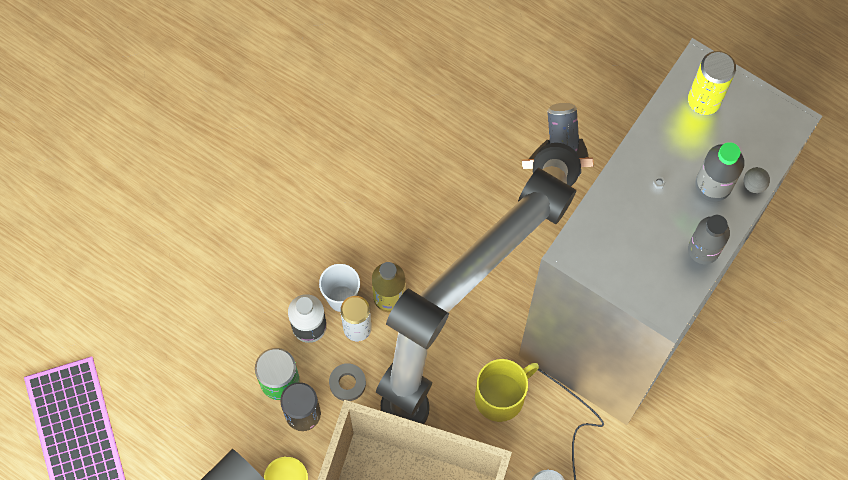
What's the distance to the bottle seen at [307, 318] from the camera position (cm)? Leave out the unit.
306

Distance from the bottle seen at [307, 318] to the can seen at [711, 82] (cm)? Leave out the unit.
91

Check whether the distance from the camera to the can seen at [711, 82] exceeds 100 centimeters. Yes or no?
yes

